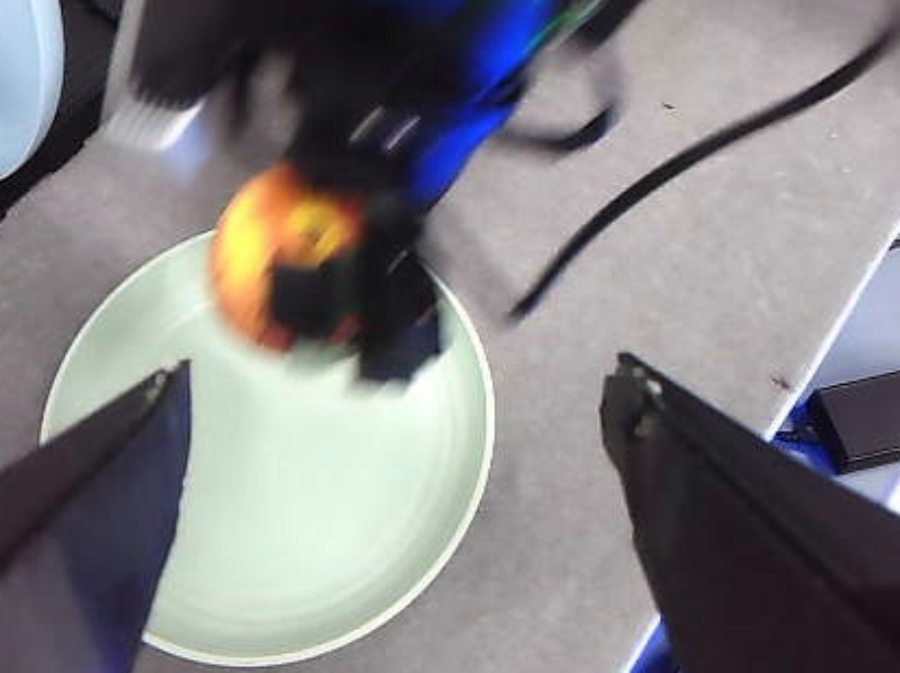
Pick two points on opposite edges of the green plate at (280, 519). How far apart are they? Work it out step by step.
Real span ~ 19.9 cm
Edges: (184, 243), (382, 623)
Span in the image = sqrt((382 - 184)**2 + (623 - 243)**2) = 428 px
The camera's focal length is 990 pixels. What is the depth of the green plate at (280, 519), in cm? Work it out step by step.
Distance from the camera = focal length * real span / span in the image = 990 * 19.9 / 428 = 46.0 cm
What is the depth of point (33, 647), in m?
0.086
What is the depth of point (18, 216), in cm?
53.3
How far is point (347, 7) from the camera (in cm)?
25.0
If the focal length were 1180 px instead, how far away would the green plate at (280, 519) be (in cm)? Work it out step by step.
Distance from the camera = focal length * real span / span in the image = 1180 * 19.9 / 428 = 54.9 cm
